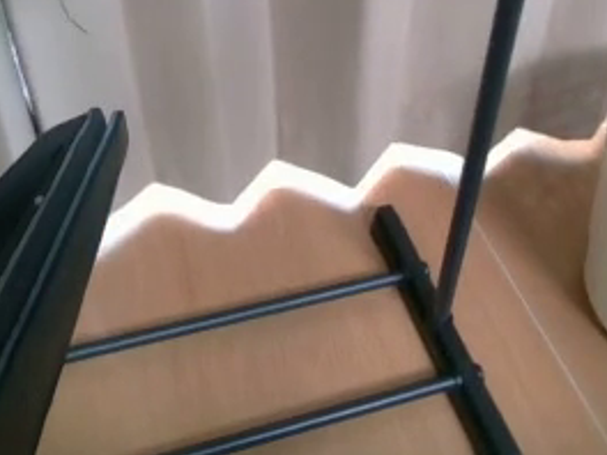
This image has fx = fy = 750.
* **the point at x=412, y=152 camera distance:** 119.0 cm
* **depth at the point at x=265, y=341:** 98.2 cm
* **depth at the point at x=546, y=286:** 103.7 cm
* **Distance (the point at x=270, y=221, the point at x=546, y=286):** 40.6 cm
